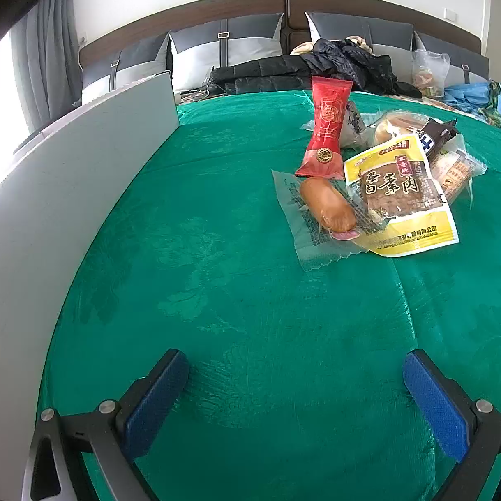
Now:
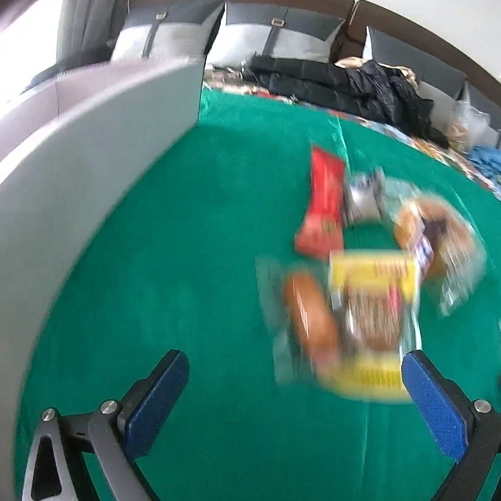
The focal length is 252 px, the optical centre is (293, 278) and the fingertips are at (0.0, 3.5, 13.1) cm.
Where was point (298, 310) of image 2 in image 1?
[314, 200]
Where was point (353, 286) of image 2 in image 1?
[365, 170]
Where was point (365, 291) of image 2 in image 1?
[376, 169]
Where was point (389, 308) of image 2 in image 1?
[402, 174]
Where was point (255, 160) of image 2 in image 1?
[237, 131]
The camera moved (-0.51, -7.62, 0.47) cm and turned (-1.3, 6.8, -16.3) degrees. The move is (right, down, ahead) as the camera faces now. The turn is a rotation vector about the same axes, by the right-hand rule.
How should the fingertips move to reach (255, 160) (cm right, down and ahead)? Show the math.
Match in image 1: (237, 131)
Lens distortion: too large to triangulate
Estimated depth ≈ 25.7 cm
Right of the camera ≈ -4.3 cm
Down from the camera ≈ -13.1 cm
From the fingertips = (right, down, depth) - fingertips = (-4.3, -13.1, 25.7) - (0.0, 3.5, 13.1) = (-4.3, -16.6, 12.6) cm
Between the fingers? no
